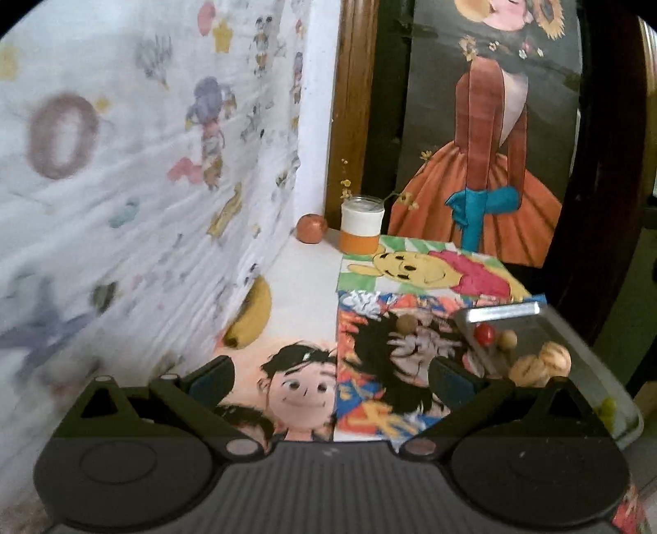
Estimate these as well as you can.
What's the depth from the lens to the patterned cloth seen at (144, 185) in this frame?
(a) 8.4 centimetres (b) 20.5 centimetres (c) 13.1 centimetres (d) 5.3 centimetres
c
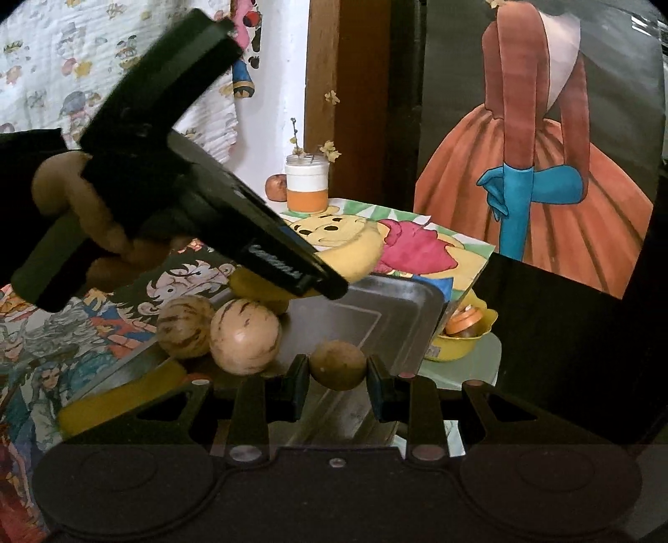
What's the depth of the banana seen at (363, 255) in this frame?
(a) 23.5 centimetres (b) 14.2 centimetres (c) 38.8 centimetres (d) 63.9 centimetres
a
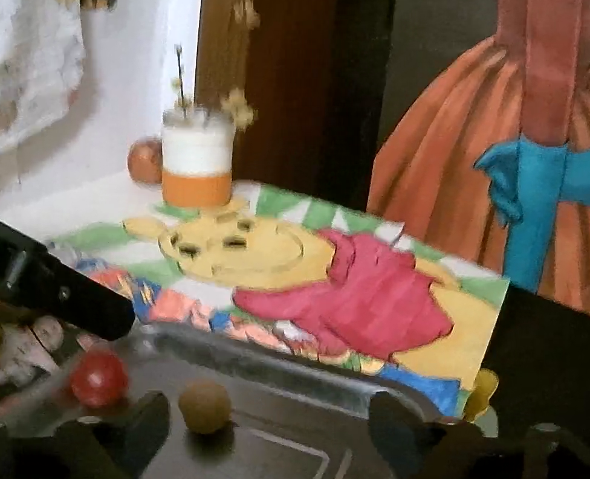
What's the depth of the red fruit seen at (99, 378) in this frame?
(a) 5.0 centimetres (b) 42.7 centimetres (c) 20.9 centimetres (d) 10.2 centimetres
c
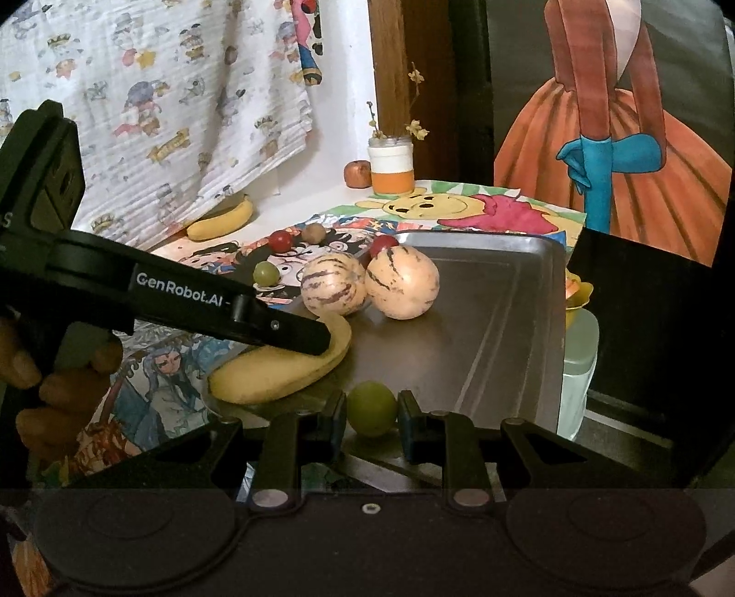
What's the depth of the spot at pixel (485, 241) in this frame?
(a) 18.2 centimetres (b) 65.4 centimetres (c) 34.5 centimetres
c
